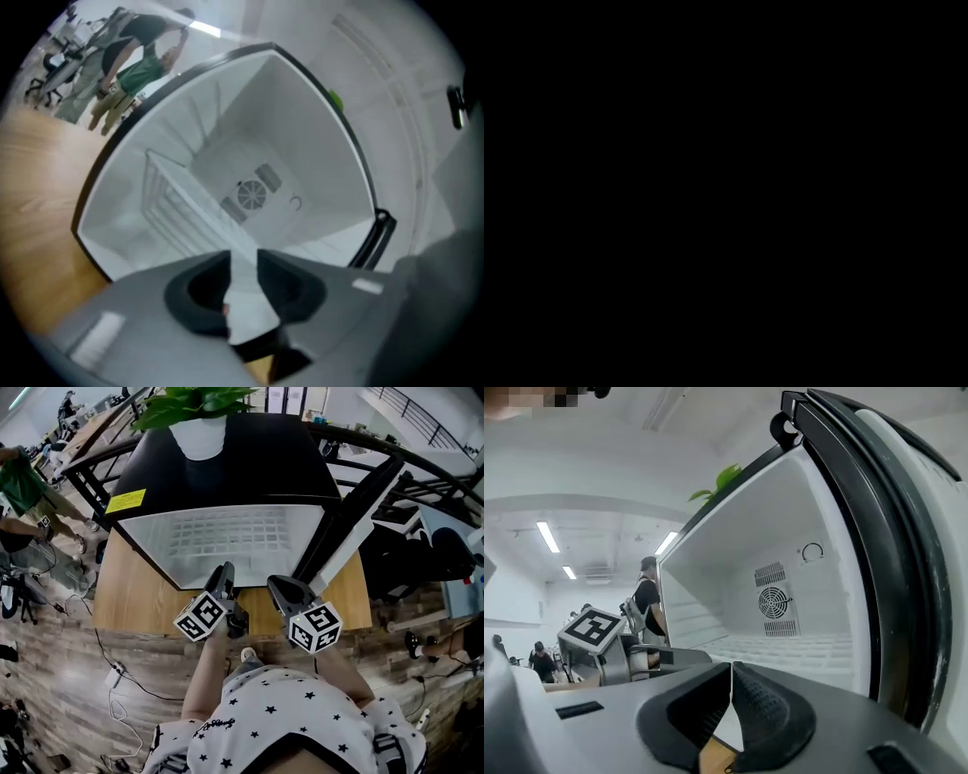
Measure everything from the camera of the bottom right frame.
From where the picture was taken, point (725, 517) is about 21.1 centimeters away.
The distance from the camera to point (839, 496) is 8.3 centimeters.
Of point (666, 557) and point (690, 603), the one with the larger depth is point (690, 603).
